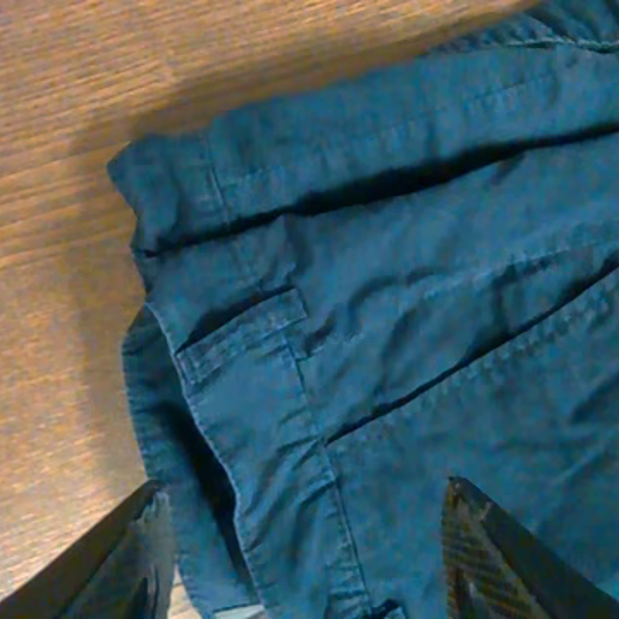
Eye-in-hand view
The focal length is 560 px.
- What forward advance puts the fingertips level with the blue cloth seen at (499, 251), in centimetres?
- 14.0cm
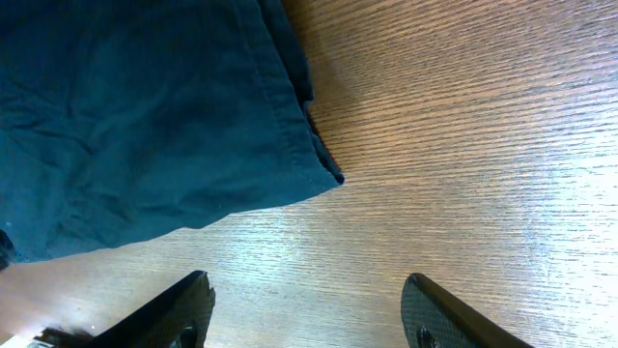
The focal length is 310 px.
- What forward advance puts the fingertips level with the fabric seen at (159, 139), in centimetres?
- 11.1cm
